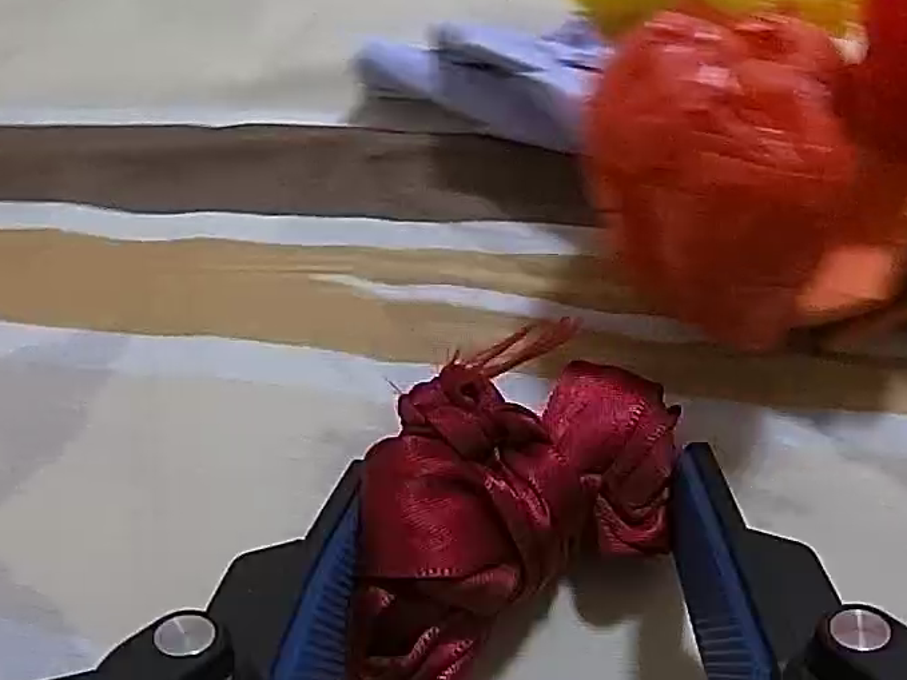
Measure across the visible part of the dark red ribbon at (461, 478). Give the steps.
Real size ~ 3.4 cm
Edge pixels: (402, 393), (539, 591)
Size in the image = sqrt((539 - 402)**2 + (591 - 393)**2) = 241 px
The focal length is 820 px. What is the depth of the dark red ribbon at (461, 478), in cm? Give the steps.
Distance from the camera = focal length * real size / size in the image = 820 * 3.4 / 241 = 11.6 cm
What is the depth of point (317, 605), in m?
0.084
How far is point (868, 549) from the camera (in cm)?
12.4
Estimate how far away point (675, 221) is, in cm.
12.3
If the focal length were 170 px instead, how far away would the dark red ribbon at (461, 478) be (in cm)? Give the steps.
Distance from the camera = focal length * real size / size in the image = 170 * 3.4 / 241 = 2.4 cm
